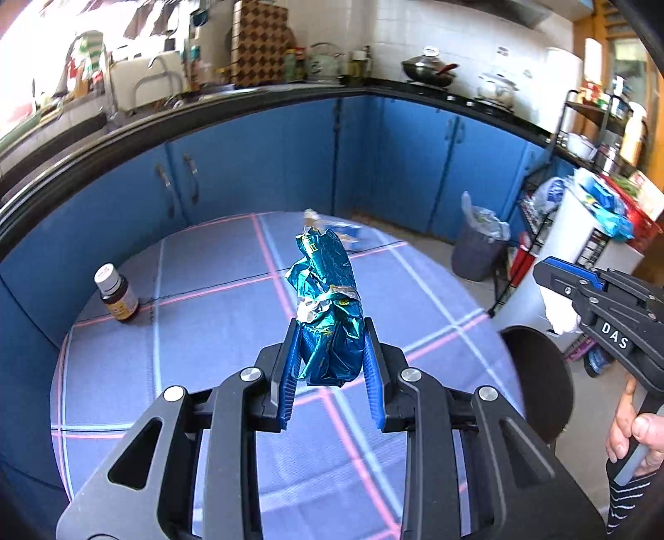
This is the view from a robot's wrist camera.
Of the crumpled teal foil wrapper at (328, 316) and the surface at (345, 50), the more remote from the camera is the surface at (345, 50).
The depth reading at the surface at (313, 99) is 70.5 cm.
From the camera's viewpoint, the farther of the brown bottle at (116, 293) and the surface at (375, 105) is the surface at (375, 105).
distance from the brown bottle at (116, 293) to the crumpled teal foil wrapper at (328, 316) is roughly 27.5 cm
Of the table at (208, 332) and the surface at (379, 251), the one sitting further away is the surface at (379, 251).
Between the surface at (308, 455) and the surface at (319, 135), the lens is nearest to the surface at (308, 455).
